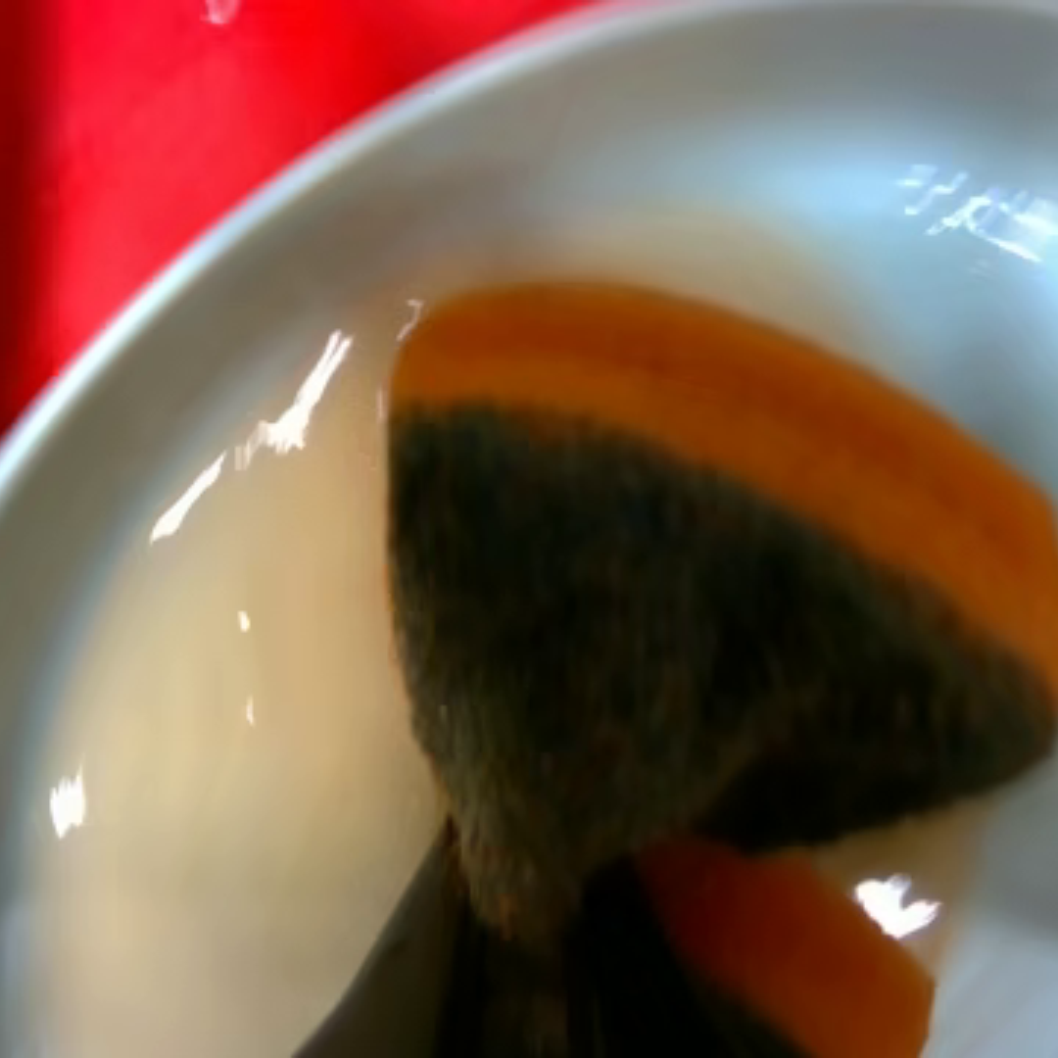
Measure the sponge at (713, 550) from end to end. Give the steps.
Actual span: about 7.2 cm
Edge pixels: (401, 655), (995, 457)
Span in the image = sqrt((995 - 401)^2 + (655 - 457)^2) = 626 px
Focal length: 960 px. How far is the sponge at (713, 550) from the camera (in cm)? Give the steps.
Depth = focal length * actual span / span in the image = 960 * 7.2 / 626 = 11.0 cm
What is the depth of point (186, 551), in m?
0.10
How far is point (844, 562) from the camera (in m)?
0.11
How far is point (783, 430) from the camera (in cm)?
10.5
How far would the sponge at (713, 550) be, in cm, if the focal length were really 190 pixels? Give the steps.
Depth = focal length * actual span / span in the image = 190 * 7.2 / 626 = 2.2 cm
